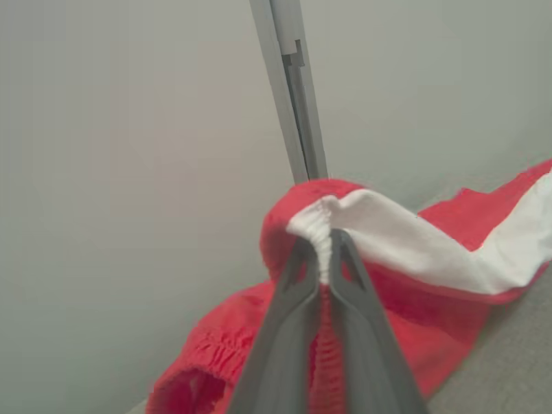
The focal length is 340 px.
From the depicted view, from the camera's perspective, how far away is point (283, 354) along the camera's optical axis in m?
0.066

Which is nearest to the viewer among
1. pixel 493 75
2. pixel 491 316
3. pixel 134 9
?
pixel 491 316

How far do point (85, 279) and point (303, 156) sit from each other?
307mm

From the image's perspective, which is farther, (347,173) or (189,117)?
(347,173)

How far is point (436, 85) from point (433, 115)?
5.9 centimetres

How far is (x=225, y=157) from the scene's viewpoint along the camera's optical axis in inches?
17.19

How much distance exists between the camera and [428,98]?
0.611 meters

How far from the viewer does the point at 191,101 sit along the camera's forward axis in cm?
39.4

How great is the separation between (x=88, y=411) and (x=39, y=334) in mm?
130

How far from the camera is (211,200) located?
44.5cm

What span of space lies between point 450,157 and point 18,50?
73.8 centimetres

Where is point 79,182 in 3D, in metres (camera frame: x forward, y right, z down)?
(0.361, -0.191, -0.025)

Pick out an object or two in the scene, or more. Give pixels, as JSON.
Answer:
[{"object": "garment", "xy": [439, 255]}]

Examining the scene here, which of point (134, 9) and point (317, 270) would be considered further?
point (134, 9)

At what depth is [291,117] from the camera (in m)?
0.476

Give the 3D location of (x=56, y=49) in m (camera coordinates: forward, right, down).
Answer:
(0.316, -0.192, -0.139)

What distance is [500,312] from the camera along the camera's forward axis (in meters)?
0.181

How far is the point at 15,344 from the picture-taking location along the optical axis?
376mm
